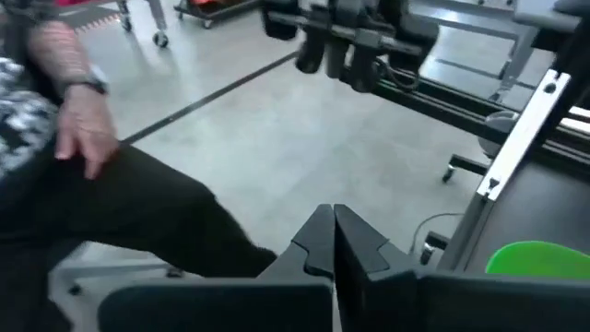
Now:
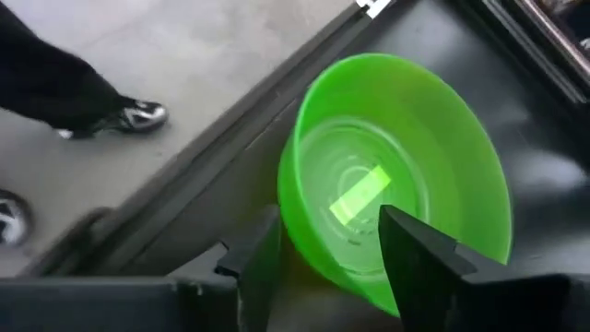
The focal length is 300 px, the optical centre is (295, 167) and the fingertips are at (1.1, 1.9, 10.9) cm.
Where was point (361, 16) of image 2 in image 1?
[485, 200]
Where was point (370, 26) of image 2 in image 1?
[493, 206]
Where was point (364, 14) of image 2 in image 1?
[487, 199]
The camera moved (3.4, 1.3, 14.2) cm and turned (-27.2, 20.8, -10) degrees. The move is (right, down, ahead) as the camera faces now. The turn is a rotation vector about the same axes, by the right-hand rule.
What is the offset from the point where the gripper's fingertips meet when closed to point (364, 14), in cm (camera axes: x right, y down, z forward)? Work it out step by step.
Match in image 1: (487, 199)
Lens distortion: small
Corrected for the turn = (487, 199) rotated by (27.2, -20.8, 10) degrees = (366, 78)
Shift in y = 78 - 14 = 64 px
Pixels from centre = 78 - 167 = -89 px
Depth = (focal length × move down - pixels from centre × move ahead) / shift = (300 × 1.3 - (-89) × 14.2) / 64 = (390 - (-1263.8)) / 64 = 1653.8 / 64 = 25.8 cm
Right of the camera ≈ 6.0 cm
Down from the camera ≈ -13.3 cm
Offset = (right, down, depth) - fingertips = (6.0, -13.3, 25.8) - (1.1, 1.9, 10.9) = (4.9, -15.2, 14.9) cm
Between the fingers? no
